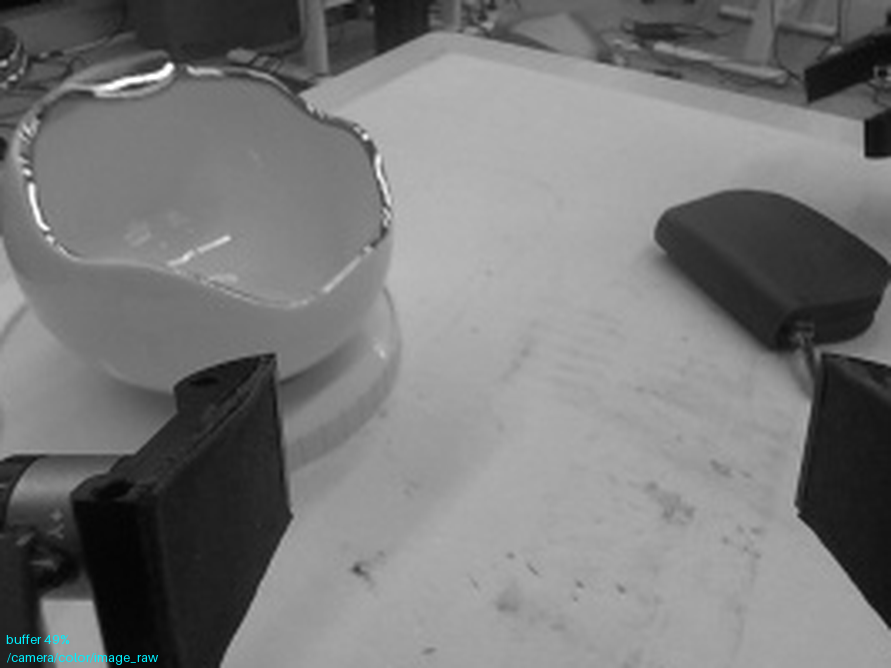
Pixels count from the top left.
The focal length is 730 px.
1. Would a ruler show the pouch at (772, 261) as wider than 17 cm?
nope
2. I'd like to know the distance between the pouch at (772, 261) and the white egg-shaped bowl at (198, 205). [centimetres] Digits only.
26.8
